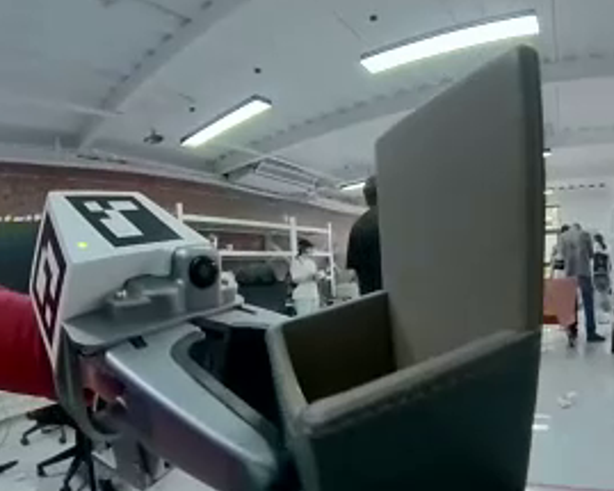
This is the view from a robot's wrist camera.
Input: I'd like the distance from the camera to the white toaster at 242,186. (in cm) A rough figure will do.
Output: White toaster not visible
Input: Is the point at 256,85 further away from the camera than the point at 375,469? Write 1 for yes and 0 for no.
Output: 1
Input: Point to any box, then give the depth in cm.
Output: 418,457, 7 centimeters
Input: Give me the range from the camera to the point at 592,55. (in cm) A rough figure will do.
Output: 232
